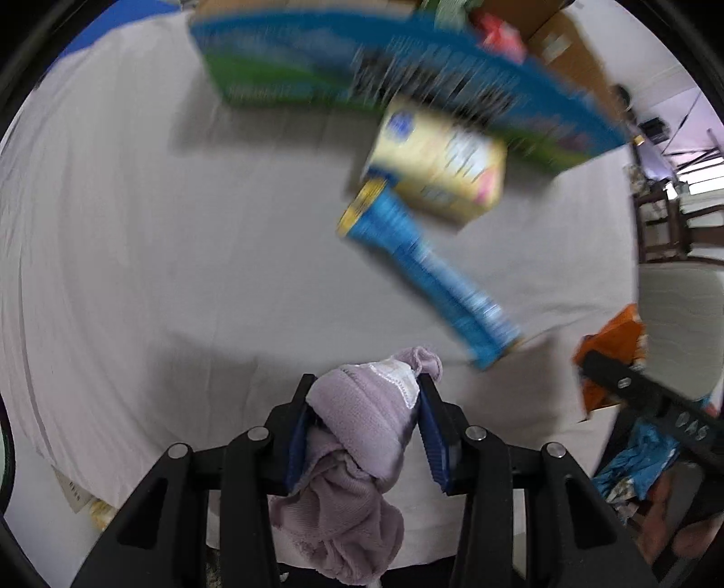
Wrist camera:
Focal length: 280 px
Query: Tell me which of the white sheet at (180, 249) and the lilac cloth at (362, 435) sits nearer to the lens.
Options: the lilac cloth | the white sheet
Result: the lilac cloth
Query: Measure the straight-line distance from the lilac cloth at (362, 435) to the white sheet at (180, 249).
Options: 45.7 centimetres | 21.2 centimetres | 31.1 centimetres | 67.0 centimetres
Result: 21.2 centimetres
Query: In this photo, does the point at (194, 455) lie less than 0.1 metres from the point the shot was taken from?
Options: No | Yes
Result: Yes
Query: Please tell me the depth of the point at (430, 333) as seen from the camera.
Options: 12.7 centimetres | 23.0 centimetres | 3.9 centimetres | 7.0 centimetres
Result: 23.0 centimetres
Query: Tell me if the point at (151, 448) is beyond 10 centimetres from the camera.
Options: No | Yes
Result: Yes
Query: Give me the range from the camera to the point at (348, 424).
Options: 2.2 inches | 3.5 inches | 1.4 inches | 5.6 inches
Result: 3.5 inches
